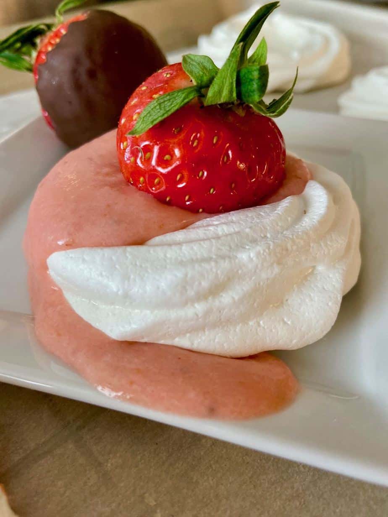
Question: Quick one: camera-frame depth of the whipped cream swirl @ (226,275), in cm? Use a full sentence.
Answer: The estimated depth of the whipped cream swirl @ (226,275) from the camera is 16.2 centimeters.

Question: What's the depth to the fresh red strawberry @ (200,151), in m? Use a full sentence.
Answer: The distance between the lens and the fresh red strawberry @ (200,151) is 0.166 meters.

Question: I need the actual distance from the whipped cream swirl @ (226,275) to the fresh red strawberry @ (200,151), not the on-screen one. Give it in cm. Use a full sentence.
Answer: The fresh red strawberry @ (200,151) lies at a distance from the whipped cream swirl @ (226,275) of about 2.8 centimeters.

